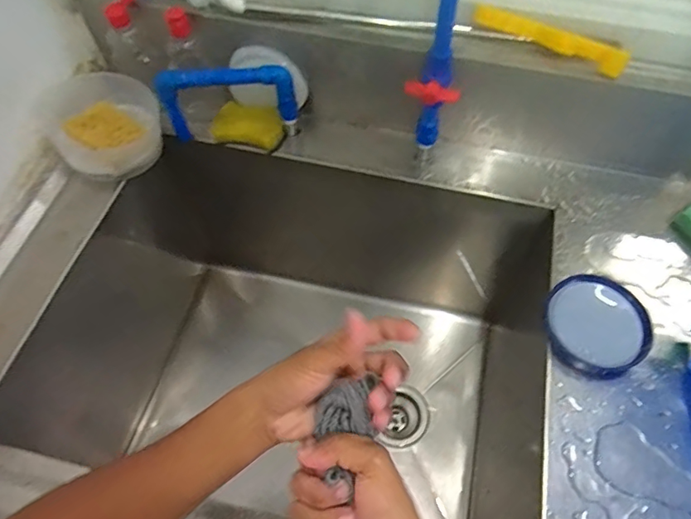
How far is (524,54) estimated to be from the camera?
0.663m

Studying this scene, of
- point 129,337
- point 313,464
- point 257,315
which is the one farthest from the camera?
point 257,315

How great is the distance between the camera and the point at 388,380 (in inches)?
14.36

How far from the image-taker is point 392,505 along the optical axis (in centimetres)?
34.9

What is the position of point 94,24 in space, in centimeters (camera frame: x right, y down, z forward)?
(-35.0, -32.9, 73.3)

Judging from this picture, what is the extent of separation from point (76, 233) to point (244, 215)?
0.393m

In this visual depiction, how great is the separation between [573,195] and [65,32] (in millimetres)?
758

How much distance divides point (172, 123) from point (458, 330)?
25.53 inches

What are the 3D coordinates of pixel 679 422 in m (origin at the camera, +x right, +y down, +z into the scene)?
(0.373, 0.182, 0.538)

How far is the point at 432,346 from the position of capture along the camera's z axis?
1018 mm

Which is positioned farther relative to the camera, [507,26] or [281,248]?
[281,248]

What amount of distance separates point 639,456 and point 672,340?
15.6 cm

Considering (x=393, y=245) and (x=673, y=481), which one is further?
(x=393, y=245)

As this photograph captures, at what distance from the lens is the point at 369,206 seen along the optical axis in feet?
3.808

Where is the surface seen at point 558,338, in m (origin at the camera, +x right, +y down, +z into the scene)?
(0.255, 0.095, 0.585)

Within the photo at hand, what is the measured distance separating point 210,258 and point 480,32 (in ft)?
2.299

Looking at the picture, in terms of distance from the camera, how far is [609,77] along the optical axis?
24.05 inches

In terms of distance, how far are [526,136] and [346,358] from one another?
0.506 metres

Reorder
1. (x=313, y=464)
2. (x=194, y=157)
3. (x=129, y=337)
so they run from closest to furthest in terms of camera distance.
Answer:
(x=313, y=464) → (x=194, y=157) → (x=129, y=337)

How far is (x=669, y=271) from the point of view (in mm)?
648

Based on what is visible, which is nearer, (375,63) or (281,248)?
(375,63)

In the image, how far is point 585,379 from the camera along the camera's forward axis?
1.867 ft

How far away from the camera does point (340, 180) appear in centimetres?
107.1
